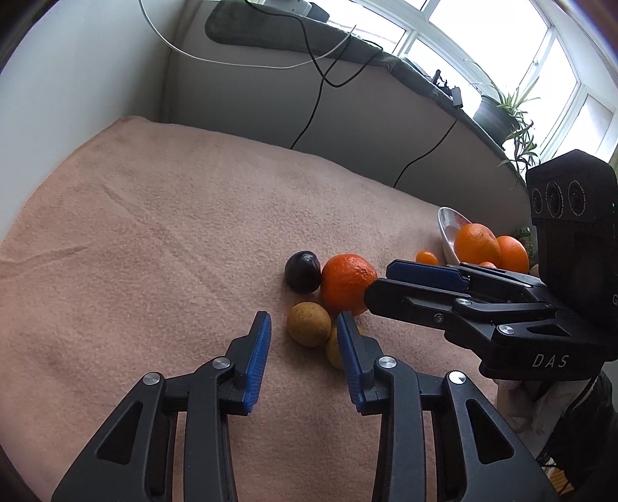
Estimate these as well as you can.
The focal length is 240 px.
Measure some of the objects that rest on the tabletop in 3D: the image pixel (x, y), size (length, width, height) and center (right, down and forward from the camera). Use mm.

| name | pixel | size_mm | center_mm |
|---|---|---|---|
| brown round fruit | [308, 324] | [23, 22, 17] | [-1, 42, 129] |
| black round fruit | [303, 274] | [22, 19, 18] | [-4, 14, 152] |

